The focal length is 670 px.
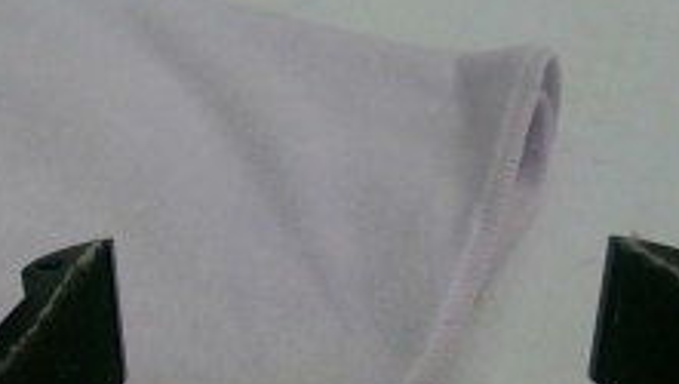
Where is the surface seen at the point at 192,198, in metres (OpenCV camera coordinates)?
(-0.049, 0.002, 0.219)

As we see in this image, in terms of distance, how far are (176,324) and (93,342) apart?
8.9 centimetres

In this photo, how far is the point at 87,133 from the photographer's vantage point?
9.61 inches

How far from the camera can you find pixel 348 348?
175 mm

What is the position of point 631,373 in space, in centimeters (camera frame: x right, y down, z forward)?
(4.0, 2.5, 9.3)

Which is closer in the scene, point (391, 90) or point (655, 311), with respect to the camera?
point (655, 311)

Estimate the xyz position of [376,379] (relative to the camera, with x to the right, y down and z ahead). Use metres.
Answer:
(0.009, 0.048, 0.168)

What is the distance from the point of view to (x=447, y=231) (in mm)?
206

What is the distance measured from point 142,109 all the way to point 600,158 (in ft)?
0.545

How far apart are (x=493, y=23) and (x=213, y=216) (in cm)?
16.0

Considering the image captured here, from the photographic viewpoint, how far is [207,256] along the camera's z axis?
0.199m

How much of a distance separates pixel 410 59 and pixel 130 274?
137mm

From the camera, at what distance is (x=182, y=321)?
0.181 meters

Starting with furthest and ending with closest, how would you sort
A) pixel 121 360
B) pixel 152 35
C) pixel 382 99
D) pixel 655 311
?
1. pixel 152 35
2. pixel 382 99
3. pixel 121 360
4. pixel 655 311

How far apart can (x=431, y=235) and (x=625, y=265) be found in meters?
0.112

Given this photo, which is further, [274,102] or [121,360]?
[274,102]

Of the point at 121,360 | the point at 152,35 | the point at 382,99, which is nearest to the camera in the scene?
the point at 121,360

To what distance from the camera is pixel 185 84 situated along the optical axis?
0.267 metres

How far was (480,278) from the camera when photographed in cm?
19.1

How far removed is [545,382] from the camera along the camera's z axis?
0.168m

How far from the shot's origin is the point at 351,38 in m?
0.279

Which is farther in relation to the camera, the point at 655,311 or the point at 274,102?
the point at 274,102
